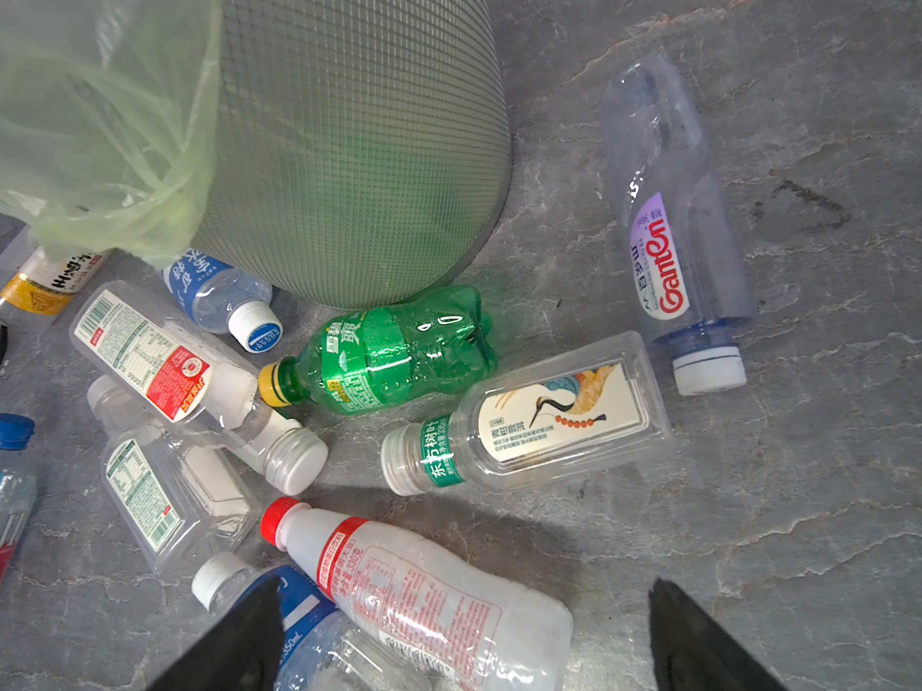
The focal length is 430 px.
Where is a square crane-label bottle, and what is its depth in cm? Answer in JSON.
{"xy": [541, 418], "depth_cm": 21.3}
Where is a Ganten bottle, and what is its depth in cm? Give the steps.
Pixel: (672, 213)
Edges: (625, 69), (722, 390)
Size in the image = √((722 − 625)² + (390 − 69)²) = 335 px
True size ≈ 18.3 cm
Distance from the camera = focal length × true size ÷ size in the image = 430 × 18.3 ÷ 335 = 23.5 cm
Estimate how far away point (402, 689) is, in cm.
23.9
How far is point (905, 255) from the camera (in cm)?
23.5
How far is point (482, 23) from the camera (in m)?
0.221
